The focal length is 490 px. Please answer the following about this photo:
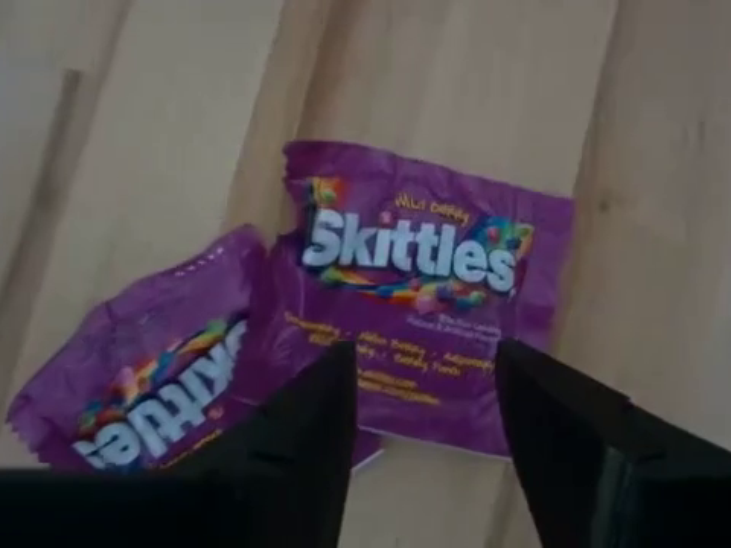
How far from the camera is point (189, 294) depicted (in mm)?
131

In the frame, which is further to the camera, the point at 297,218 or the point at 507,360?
the point at 297,218

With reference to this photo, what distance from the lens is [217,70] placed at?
0.460ft

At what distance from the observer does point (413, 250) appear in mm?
131

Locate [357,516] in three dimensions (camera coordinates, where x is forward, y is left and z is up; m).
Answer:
(0.131, 0.002, -0.065)

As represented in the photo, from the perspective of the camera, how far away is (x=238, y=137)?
0.455ft

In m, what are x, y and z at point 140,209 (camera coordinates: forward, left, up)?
(0.137, 0.062, 0.018)

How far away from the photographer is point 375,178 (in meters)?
0.136

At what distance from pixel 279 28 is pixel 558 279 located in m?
0.105

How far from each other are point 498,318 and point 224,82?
10.0cm

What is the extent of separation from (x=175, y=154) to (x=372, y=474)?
103 mm

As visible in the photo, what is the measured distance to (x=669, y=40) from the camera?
0.141 meters

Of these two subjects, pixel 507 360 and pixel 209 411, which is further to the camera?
pixel 209 411

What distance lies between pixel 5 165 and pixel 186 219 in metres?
0.053

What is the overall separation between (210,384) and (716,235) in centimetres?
14.4

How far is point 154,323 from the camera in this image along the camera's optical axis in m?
0.129

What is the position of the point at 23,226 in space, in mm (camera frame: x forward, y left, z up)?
(137, 94, 13)

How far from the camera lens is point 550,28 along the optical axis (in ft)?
0.462

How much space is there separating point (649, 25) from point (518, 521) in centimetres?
14.6

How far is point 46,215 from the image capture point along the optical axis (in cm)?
13.7

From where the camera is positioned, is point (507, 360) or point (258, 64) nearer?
point (507, 360)
